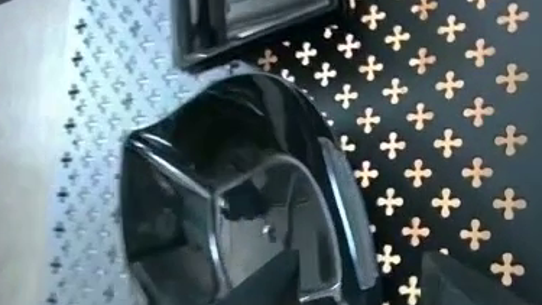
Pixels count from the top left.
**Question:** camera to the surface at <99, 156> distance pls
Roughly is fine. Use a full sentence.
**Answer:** The camera depth at the surface at <99, 156> is 21 centimetres.

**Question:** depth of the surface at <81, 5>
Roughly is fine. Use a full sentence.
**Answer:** The picture puts the surface at <81, 5> at a depth of 24 centimetres.

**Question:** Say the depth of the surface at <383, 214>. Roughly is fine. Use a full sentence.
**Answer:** The surface at <383, 214> has a depth from the camera of 13 centimetres.

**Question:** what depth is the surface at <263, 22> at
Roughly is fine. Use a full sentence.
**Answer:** In this image, the depth of the surface at <263, 22> is roughly 15 centimetres.

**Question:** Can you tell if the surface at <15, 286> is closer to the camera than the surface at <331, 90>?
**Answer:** no

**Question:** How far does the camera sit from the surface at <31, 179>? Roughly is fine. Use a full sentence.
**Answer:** The z-distance from the camera to the surface at <31, 179> is 209 centimetres.

